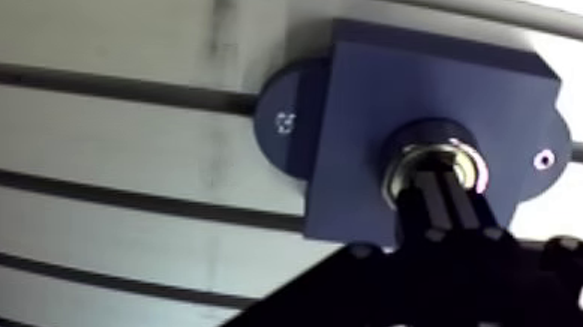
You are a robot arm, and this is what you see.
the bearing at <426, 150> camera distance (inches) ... 6.8
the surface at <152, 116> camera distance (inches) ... 8.3
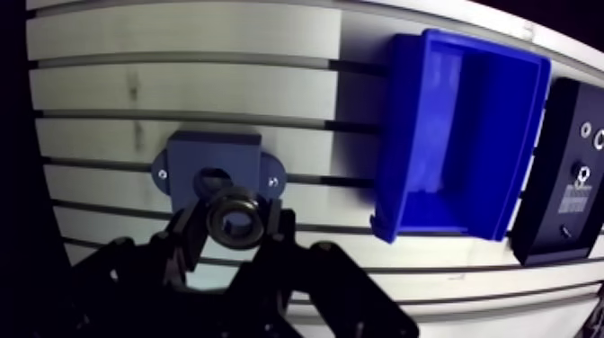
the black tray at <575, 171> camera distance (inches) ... 11.3
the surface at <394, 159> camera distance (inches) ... 9.7
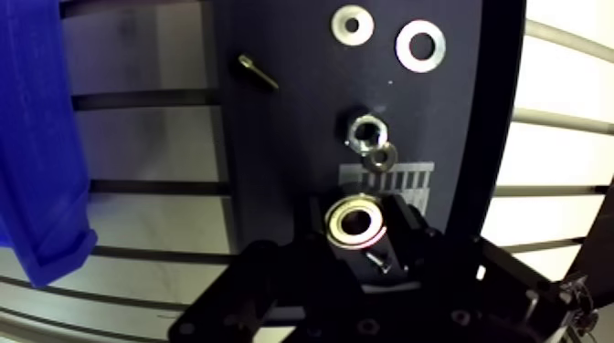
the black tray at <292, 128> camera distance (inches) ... 6.3
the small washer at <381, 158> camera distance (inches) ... 6.6
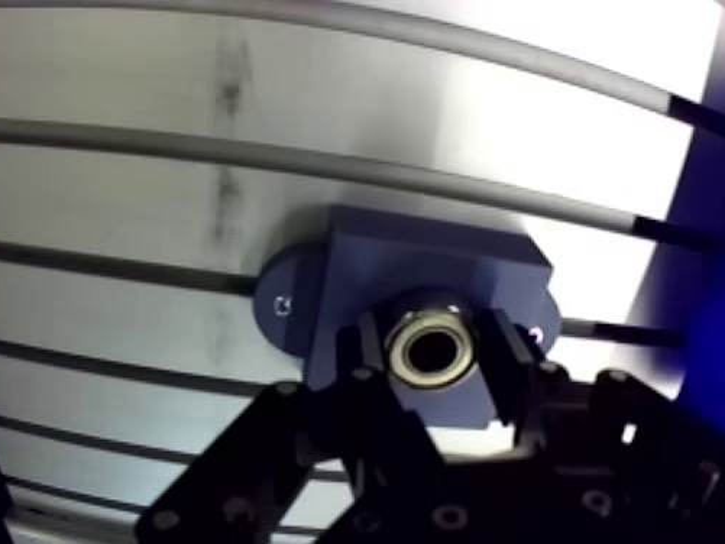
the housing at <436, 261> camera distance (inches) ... 6.9
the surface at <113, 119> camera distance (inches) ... 6.6
